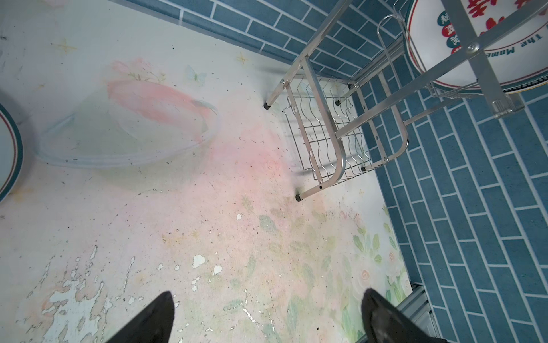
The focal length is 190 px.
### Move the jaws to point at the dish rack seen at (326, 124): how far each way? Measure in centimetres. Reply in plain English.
Just 10.3 cm to the right and 2.2 cm up.

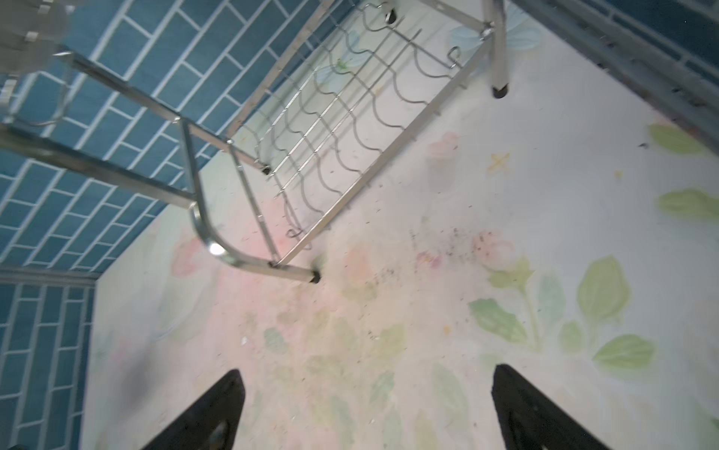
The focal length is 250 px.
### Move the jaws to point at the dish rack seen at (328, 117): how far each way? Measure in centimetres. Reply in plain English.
Just 6.1 cm to the left and 6.0 cm up.

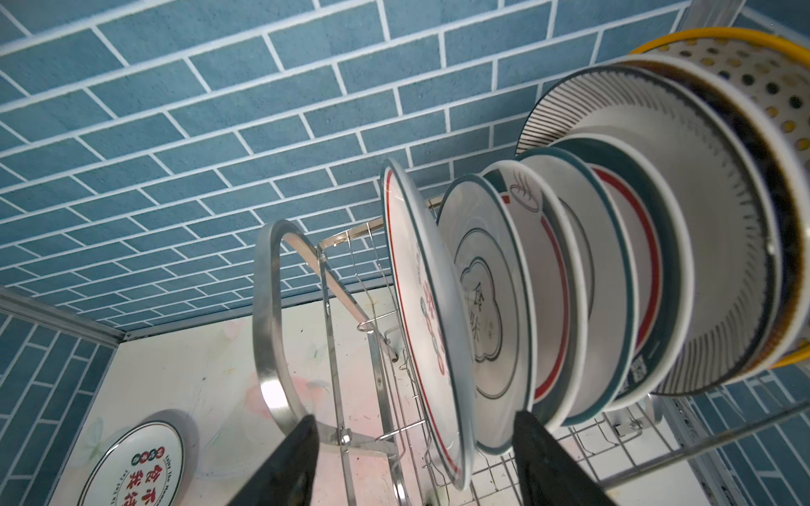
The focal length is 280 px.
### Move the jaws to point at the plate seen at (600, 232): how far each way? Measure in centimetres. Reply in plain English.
Just 9.8 cm to the right and 3.5 cm up.

